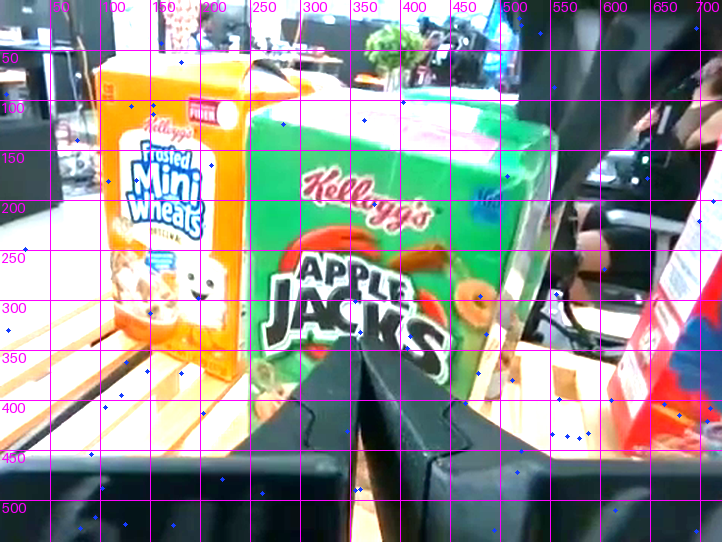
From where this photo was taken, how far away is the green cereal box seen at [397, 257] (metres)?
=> 0.113 metres
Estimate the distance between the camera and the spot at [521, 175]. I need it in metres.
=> 0.102 metres
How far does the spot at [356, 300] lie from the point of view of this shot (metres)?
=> 0.120 metres
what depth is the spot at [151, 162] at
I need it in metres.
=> 0.187 metres
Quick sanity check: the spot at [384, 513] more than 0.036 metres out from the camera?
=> Yep
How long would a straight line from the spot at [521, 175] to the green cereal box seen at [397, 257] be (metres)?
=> 0.031 metres
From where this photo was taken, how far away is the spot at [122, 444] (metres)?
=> 0.168 metres
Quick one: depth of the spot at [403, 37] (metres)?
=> 1.868 metres
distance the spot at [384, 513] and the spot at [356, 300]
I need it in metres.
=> 0.051 metres
